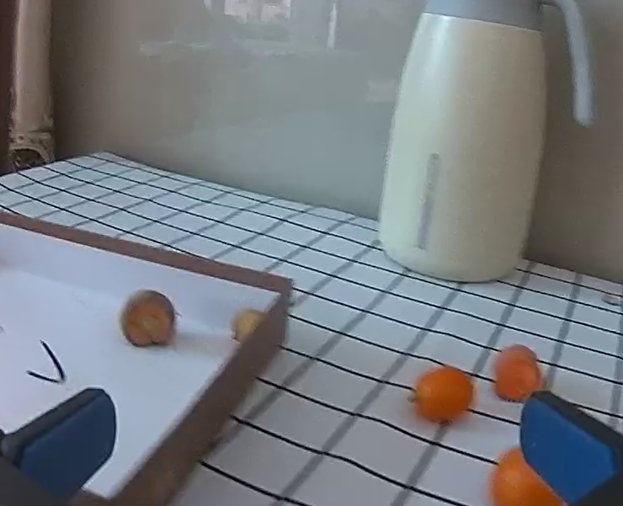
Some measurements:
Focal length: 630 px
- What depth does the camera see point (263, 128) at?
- Approx. 72.2 cm.
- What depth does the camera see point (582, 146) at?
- Approx. 56.1 cm.
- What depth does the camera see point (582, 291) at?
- Approx. 53.2 cm.
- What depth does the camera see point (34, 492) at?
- Approx. 7.1 cm.
